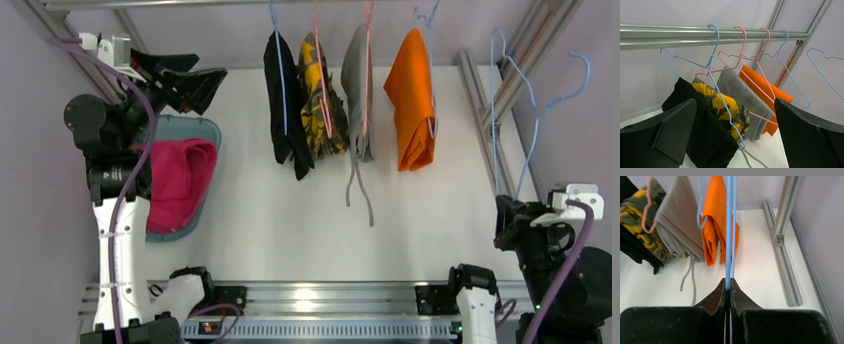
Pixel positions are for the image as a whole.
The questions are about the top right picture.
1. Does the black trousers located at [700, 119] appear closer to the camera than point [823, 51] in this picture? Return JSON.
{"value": true}
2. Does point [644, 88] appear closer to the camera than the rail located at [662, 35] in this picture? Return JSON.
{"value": false}
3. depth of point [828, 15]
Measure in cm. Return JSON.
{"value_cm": 64.8}
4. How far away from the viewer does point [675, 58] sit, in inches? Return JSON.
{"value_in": 24.2}
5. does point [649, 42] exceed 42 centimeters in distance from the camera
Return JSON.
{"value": false}
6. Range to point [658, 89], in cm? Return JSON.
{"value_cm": 64.1}
